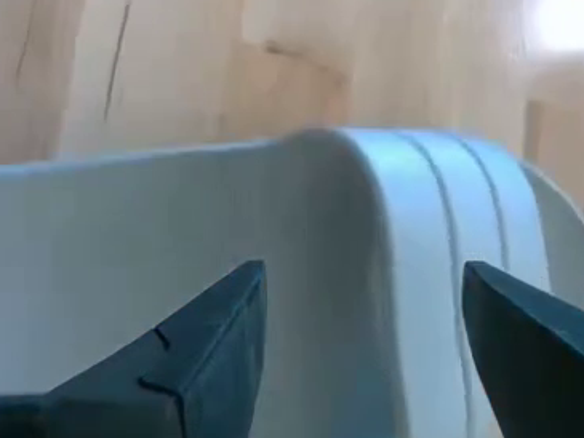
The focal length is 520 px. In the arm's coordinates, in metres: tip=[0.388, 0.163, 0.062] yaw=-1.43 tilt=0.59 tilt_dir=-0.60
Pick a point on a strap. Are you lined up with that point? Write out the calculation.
Strap: at (434, 229)
Going straight down, the gripper lands at: (313, 271)
Offset right in the picture ≈ 0.023 m
Offset up in the picture ≈ 0.011 m
Picture right, in the arm's axes = (cos(yaw), sin(yaw)) = (cos(-1.43), sin(-1.43)) = (0.140, -0.990)
Picture up, in the arm's axes = (-sin(yaw), cos(yaw)) = (0.990, 0.140)
Move = offset right * picture right + offset up * picture up = 0.023 * (0.140, -0.990) + 0.011 * (0.990, 0.140) = (0.014, -0.021) m
Target = tip + move = (0.388, 0.163) + (0.014, -0.021) = (0.402, 0.142) m
Distance to move = sqrt(0.014^2 + (-0.021)^2) = 0.025 m
Lined up (within 0.02 m)? 0.025 >= 0.02, so no
